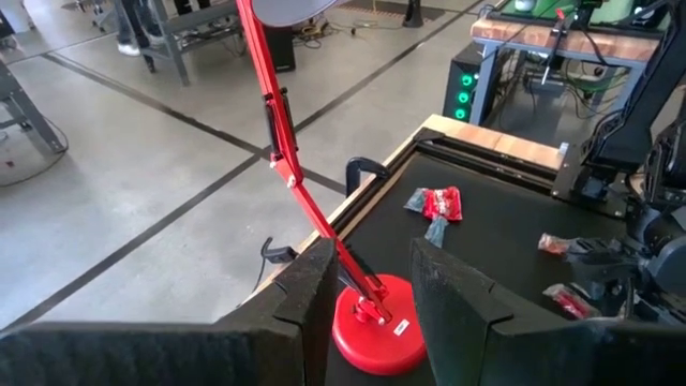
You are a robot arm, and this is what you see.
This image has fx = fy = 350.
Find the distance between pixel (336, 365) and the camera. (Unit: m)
That's 0.478 metres.
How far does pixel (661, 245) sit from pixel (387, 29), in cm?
Around 437.7 centimetres, point to point.
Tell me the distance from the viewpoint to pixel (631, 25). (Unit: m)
The camera is 1.404 metres from pixel (631, 25).
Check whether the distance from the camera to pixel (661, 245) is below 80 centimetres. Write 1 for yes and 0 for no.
1
